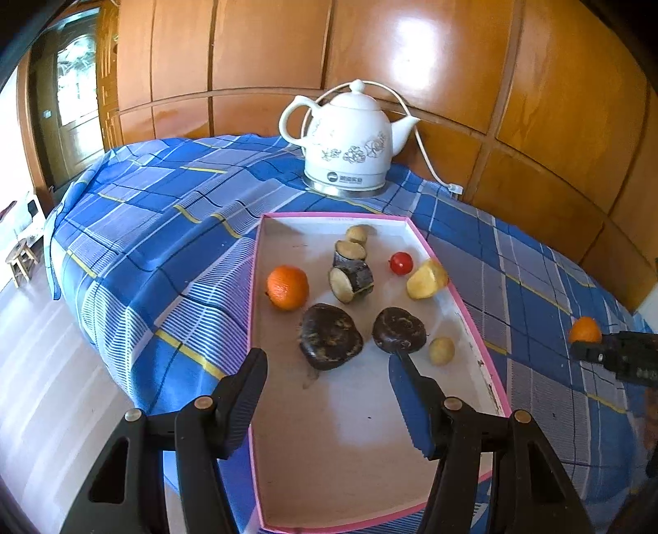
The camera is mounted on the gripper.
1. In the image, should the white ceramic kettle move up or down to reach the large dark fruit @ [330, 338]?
Down.
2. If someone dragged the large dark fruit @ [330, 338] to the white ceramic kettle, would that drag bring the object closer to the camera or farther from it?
Farther.
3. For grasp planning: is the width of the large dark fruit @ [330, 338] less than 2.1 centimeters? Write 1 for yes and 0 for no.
0
